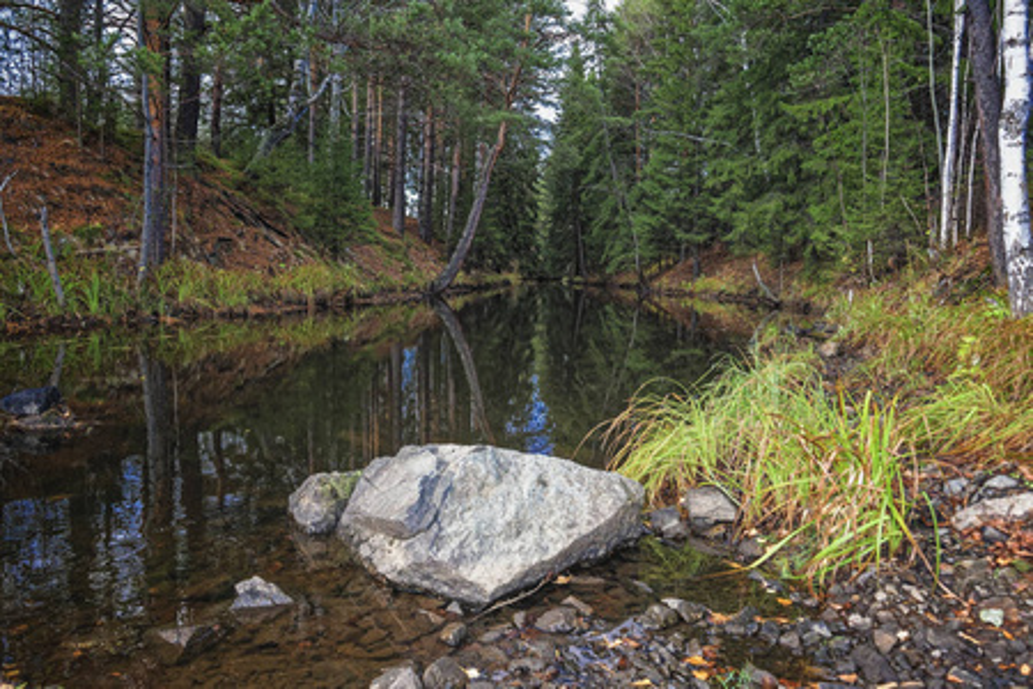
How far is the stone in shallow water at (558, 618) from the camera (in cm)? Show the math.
Edges: (535, 620), (578, 620)
True size ≈ 19.7 cm
Apparent size = 578 - 535 = 43 px
Focal length ≈ 600 px
Distance from the camera = focal length * true size / apparent size = 600 * 19.7 / 43 = 274.9 cm
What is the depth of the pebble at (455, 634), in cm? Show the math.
Edges: (438, 634), (468, 634)
True size ≈ 12.9 cm
Apparent size = 468 - 438 = 30 px
Distance from the camera = focal length * true size / apparent size = 600 * 12.9 / 30 = 258.0 cm
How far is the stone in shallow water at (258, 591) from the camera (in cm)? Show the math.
Edges: (231, 605), (293, 601)
True size ≈ 30.3 cm
Apparent size = sqrt((293 - 231)^2 + (605 - 601)^2) = 62 px
Distance from the camera = focal length * true size / apparent size = 600 * 30.3 / 62 = 293.2 cm
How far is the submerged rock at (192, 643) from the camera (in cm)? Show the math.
Edges: (147, 643), (225, 634)
True size ≈ 33.3 cm
Apparent size = sqrt((225 - 147)^2 + (643 - 634)^2) = 79 px
Distance from the camera = focal length * true size / apparent size = 600 * 33.3 / 79 = 252.9 cm
